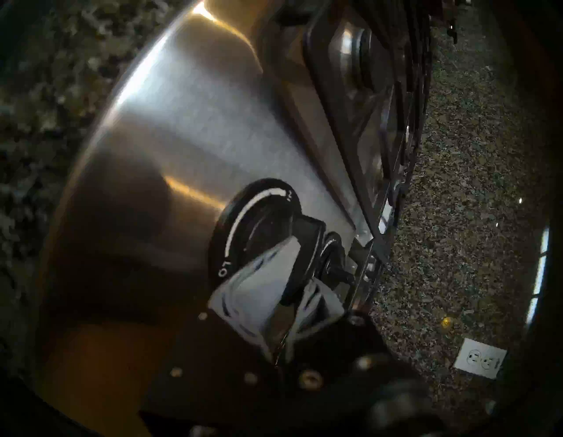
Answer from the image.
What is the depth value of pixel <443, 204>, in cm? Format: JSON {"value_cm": 47.9}
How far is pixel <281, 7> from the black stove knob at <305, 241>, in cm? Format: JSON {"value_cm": 11.2}
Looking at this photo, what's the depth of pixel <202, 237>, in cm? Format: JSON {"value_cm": 8.2}
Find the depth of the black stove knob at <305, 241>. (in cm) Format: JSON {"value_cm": 11.1}
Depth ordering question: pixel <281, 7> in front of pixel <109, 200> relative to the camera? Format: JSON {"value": false}
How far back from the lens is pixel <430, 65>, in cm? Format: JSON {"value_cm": 53.9}
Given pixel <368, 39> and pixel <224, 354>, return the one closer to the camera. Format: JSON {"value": "pixel <224, 354>"}
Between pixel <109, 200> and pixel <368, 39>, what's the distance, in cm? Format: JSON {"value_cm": 22.7}
